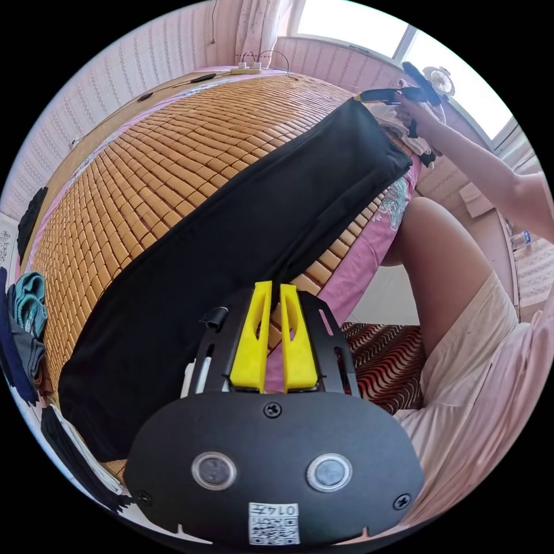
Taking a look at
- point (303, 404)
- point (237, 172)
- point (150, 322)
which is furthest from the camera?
point (237, 172)

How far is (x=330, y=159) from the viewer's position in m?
0.250

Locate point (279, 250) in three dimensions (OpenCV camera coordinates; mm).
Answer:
(-1, -41, 206)

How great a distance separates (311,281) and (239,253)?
99 mm

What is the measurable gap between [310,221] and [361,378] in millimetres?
353

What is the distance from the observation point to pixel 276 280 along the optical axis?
200 mm

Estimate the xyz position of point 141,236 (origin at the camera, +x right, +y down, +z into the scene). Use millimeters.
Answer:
(-224, -74, 199)

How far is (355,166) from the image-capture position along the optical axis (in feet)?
0.841

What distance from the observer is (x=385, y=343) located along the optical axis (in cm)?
38.7

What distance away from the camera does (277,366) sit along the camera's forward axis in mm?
190

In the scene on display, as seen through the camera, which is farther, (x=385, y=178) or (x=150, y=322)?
(x=385, y=178)

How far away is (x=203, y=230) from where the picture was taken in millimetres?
197

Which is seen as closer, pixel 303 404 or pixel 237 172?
pixel 303 404

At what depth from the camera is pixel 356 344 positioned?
1.571 feet

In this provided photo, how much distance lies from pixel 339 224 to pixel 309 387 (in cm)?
22.9

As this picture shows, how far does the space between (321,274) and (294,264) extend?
3.9 cm

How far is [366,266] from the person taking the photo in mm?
243

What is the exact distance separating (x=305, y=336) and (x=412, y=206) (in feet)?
1.420

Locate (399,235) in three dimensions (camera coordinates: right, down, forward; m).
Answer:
(0.291, -0.116, 0.323)

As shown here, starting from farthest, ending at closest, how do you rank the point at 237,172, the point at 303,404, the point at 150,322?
the point at 237,172
the point at 150,322
the point at 303,404

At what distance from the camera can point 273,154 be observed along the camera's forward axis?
0.235m

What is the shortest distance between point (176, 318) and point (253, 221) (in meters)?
0.157

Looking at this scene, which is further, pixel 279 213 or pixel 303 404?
pixel 279 213
